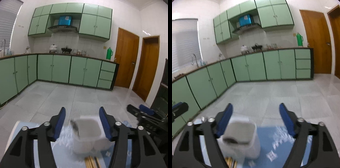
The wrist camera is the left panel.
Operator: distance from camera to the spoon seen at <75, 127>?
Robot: around 18 centimetres
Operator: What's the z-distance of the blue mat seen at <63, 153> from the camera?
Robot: around 18 centimetres
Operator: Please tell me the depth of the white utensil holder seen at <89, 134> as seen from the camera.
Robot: around 16 centimetres
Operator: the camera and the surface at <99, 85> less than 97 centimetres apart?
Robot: no
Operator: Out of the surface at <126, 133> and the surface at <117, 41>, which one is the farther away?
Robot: the surface at <117, 41>
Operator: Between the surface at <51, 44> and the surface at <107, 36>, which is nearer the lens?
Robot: the surface at <107, 36>
